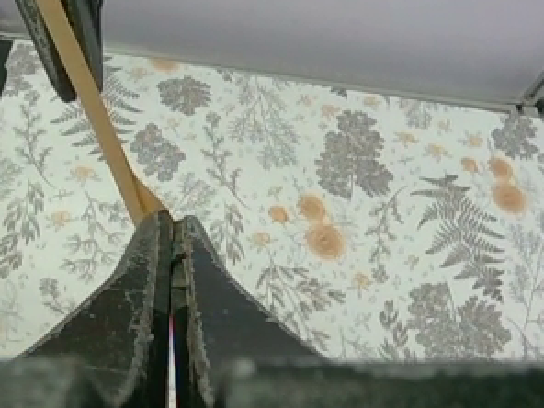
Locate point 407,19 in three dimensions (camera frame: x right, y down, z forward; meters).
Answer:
(0.161, -0.223, 0.877)

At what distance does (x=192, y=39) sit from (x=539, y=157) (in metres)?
0.443

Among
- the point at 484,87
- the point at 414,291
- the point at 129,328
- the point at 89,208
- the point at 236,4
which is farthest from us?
the point at 484,87

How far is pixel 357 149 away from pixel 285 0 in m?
0.194

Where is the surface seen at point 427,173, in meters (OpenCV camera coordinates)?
(0.174, -0.036, 0.845)

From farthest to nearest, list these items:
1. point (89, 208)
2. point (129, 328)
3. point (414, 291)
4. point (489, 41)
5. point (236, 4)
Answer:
1. point (489, 41)
2. point (236, 4)
3. point (414, 291)
4. point (89, 208)
5. point (129, 328)

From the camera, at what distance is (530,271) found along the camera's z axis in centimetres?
81.0

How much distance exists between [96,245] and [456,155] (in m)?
0.437

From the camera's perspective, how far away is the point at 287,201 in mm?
775

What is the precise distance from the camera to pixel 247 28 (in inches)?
34.48

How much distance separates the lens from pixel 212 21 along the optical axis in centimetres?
86.1

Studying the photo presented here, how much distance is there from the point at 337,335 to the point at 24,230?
0.316m

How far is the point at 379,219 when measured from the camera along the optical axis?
2.607 ft

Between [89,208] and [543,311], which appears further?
[543,311]

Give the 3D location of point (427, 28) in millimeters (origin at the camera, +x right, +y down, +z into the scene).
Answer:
(187, -214, 891)

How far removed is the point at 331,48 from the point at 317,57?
2.3cm

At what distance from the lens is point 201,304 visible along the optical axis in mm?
97

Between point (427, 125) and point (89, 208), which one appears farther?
point (427, 125)

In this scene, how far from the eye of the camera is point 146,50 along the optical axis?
86.1 cm

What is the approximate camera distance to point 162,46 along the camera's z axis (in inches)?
34.50

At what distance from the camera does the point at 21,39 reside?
2.624ft

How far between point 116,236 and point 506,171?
465mm
